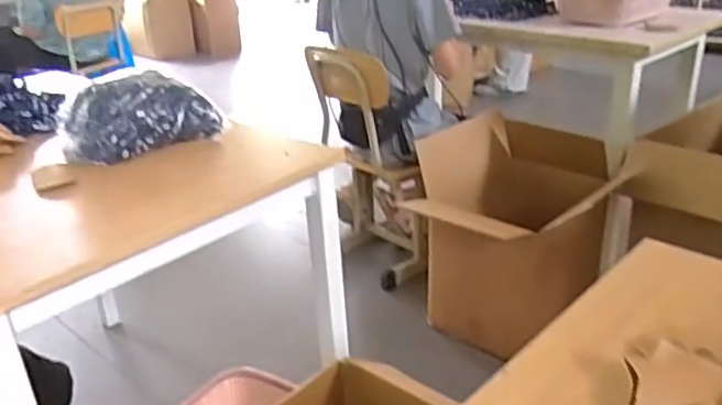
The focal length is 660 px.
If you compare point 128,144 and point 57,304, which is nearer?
point 57,304

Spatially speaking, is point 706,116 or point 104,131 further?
point 706,116

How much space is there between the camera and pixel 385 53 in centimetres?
181.7

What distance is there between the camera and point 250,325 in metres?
2.133

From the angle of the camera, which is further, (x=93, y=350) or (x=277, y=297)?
(x=277, y=297)

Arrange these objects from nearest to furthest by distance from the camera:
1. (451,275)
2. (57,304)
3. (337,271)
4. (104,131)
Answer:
(57,304) < (104,131) < (337,271) < (451,275)

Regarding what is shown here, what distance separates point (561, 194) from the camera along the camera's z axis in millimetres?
1901

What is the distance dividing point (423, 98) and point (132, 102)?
101.7 cm

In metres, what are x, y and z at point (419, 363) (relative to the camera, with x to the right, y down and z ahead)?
(0.121, 0.332, 1.363)

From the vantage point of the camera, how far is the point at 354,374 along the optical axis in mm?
1225

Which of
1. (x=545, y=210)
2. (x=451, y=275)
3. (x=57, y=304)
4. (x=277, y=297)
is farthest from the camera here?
(x=277, y=297)

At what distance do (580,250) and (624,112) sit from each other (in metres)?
0.433

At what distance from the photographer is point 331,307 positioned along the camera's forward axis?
1.197 metres

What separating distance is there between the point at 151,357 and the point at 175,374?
0.088m

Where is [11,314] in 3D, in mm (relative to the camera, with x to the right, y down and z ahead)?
(-404, 129, 765)

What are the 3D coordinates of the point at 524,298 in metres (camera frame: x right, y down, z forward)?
(0.395, 0.233, 1.599)

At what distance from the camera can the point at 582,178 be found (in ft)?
6.034

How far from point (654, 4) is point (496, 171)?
0.646 meters

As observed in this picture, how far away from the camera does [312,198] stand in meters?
1.100

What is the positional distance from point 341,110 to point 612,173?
0.779 m

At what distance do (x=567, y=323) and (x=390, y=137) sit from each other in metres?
1.288

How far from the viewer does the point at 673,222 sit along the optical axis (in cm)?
173.6

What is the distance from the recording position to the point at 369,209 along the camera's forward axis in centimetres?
228.3
